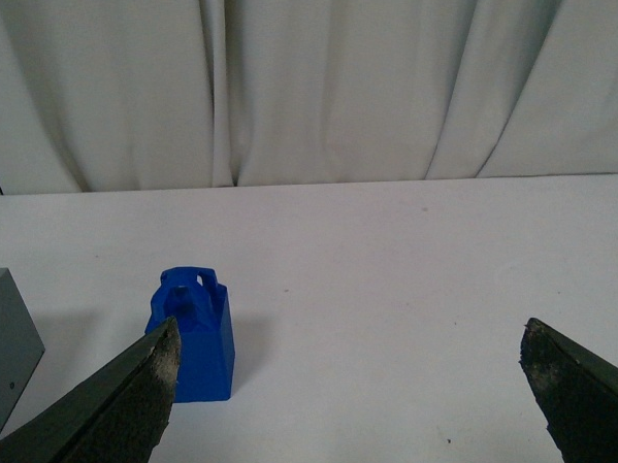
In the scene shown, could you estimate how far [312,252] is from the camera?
47.5 cm

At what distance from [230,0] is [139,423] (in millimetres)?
485

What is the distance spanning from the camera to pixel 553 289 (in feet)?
1.381

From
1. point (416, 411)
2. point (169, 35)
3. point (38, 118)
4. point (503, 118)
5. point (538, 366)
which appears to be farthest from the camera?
point (503, 118)

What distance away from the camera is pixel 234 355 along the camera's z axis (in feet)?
1.083

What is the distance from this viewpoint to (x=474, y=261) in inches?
18.30

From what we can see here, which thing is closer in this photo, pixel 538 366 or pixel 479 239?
pixel 538 366

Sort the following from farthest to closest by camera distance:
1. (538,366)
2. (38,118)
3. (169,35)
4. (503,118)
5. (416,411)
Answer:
(503,118) > (38,118) > (169,35) > (416,411) > (538,366)

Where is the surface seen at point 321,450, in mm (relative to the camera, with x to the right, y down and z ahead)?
(8, 143, 265)

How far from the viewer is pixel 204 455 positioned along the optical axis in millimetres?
260

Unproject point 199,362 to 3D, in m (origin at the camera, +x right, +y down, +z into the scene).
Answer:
(-0.073, 0.087, 0.272)

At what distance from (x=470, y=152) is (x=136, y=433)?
2.115ft

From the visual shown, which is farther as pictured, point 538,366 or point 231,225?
point 231,225

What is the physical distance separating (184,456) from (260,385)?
72mm

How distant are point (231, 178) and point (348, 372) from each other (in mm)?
378

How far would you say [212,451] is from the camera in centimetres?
26.2

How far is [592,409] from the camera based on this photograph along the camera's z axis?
7.7 cm

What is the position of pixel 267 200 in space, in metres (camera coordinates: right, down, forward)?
(-0.059, -0.044, 0.588)

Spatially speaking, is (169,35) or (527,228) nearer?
(169,35)

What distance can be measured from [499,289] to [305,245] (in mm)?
214

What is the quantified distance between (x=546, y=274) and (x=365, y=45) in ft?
1.123

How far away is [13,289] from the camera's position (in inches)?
11.20

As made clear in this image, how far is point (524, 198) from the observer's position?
1.991 ft
